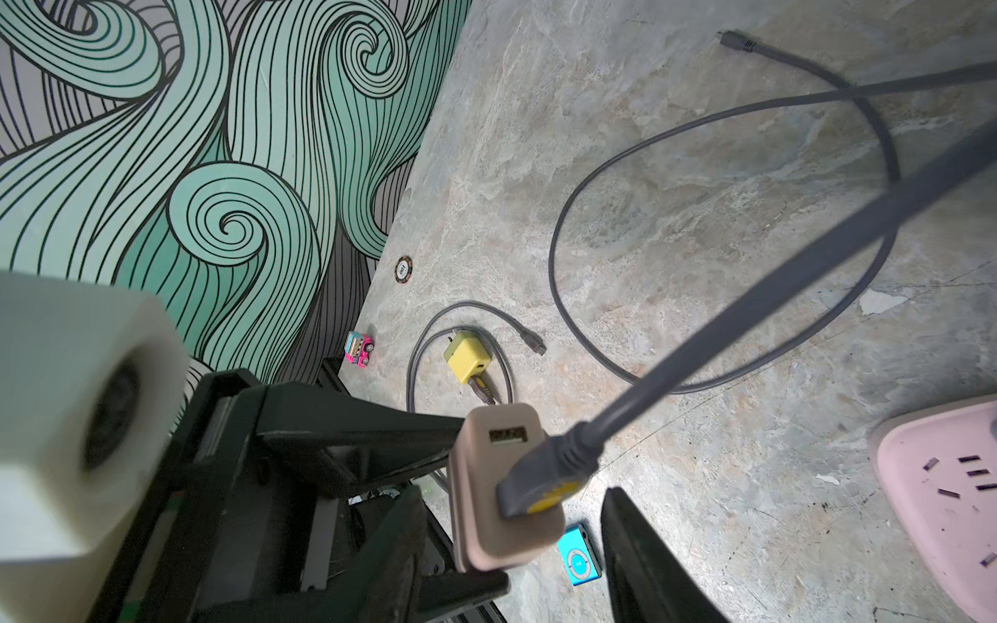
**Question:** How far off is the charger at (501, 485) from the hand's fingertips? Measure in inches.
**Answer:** 0.2 inches

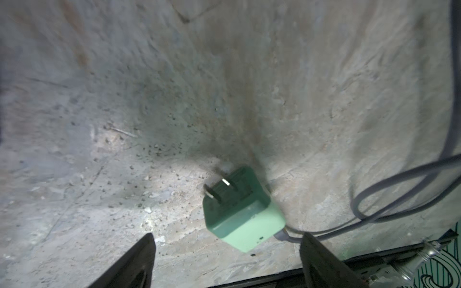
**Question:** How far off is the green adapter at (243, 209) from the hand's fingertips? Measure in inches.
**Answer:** 0.8 inches

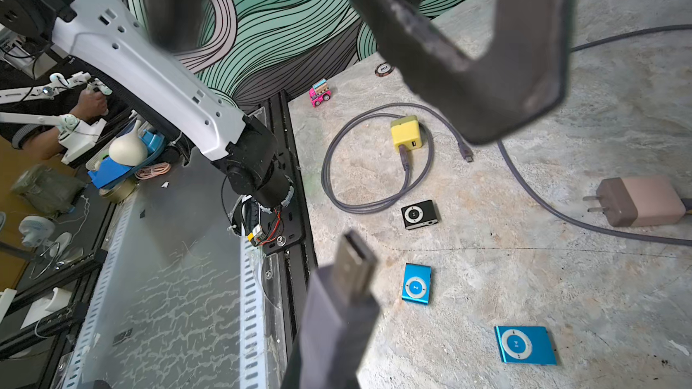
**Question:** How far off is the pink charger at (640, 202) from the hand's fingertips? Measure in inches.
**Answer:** 13.7 inches

